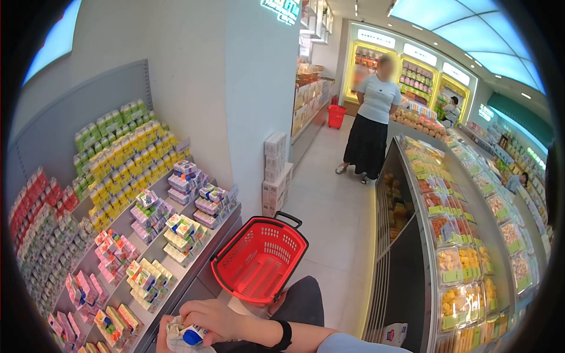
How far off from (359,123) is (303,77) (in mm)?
804

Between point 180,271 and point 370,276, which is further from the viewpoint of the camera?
point 370,276

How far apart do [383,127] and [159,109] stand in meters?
2.026

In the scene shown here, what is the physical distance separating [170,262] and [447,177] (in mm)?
1823

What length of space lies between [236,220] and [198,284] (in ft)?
1.374

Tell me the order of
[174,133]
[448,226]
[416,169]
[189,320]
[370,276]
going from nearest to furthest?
[189,320] → [448,226] → [174,133] → [416,169] → [370,276]

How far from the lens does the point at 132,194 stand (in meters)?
0.625

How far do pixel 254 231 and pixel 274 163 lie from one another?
0.470m

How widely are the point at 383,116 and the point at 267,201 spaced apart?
1.479 meters

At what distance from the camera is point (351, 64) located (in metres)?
4.427

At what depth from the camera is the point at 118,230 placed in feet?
1.927

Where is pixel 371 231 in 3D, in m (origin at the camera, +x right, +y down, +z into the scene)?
(0.821, 0.446, 1.520)

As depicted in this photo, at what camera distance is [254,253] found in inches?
45.70

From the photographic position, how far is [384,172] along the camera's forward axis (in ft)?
6.123

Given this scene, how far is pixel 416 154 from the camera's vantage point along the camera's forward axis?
1190 mm

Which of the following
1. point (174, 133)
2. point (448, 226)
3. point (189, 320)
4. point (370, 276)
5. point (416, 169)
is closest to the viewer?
point (189, 320)

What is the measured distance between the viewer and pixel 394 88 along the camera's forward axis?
1524mm

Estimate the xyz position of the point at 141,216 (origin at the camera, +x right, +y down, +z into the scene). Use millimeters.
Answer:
(-593, 134, 578)

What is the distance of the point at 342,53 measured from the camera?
4.098 m

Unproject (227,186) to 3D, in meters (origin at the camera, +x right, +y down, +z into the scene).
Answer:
(-0.301, 0.011, 0.933)

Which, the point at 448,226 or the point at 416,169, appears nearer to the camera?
the point at 448,226

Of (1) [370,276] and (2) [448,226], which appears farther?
(1) [370,276]

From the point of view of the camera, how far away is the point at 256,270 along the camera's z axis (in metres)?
1.115
